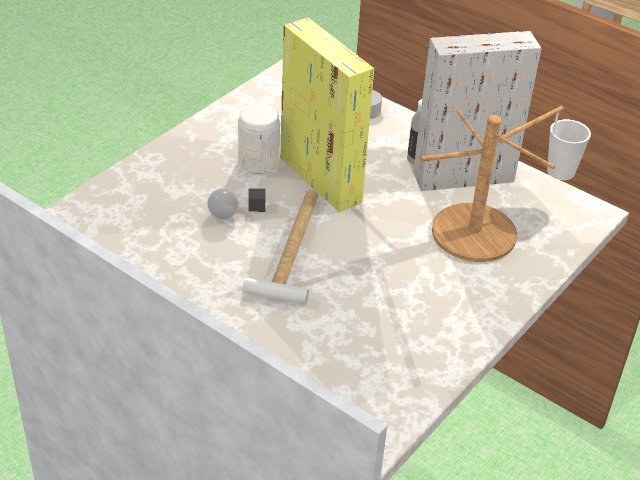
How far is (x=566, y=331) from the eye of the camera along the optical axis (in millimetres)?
2779

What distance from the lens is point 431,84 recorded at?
200.5cm

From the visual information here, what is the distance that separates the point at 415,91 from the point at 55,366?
111.8 centimetres

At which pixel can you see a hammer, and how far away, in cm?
(286, 260), 194.3 cm

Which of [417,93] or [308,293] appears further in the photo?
[417,93]

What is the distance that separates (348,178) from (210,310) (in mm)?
368

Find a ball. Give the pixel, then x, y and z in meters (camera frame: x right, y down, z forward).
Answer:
[222,203], at (-0.176, -0.066, 2.017)

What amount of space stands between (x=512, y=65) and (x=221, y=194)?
1.868 ft

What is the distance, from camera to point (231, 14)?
4.355 m

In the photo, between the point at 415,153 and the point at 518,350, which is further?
the point at 518,350

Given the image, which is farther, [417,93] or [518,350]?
[518,350]

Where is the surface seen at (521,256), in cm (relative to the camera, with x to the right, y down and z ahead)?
(36.3, 3.0, 201.6)

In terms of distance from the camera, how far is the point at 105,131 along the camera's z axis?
12.297 feet

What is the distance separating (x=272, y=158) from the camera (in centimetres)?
214.4

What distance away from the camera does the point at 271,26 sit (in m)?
4.301

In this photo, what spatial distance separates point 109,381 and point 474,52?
0.860 metres

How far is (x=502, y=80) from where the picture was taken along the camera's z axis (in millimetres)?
2006

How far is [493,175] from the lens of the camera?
215.4 cm

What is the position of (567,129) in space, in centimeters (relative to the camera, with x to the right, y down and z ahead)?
(44.8, -20.0, 202.2)
